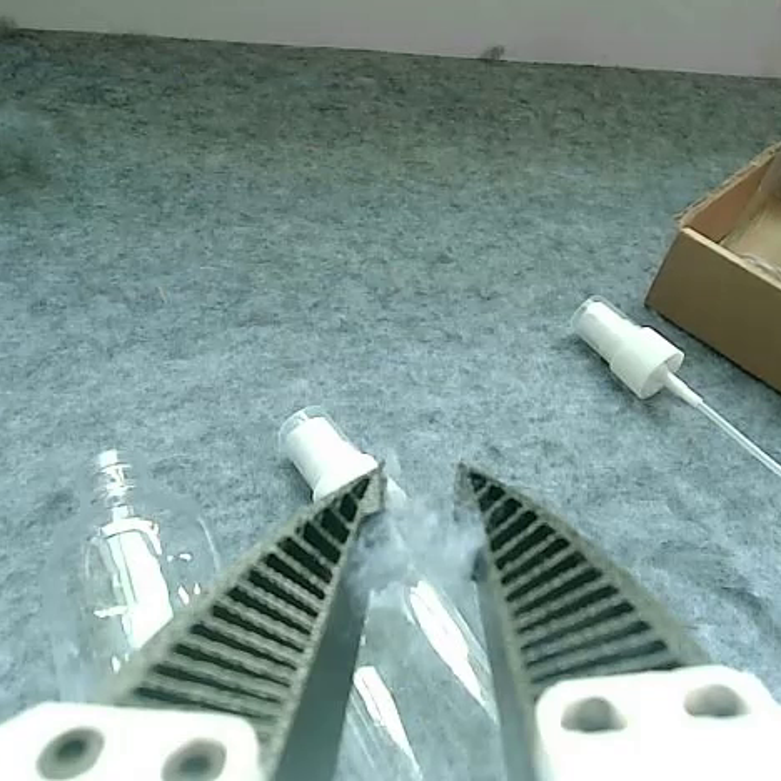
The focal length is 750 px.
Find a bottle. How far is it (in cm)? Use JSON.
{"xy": [132, 559], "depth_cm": 20.3}
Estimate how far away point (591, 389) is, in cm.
28.4
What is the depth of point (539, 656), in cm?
9.1
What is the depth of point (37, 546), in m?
0.201
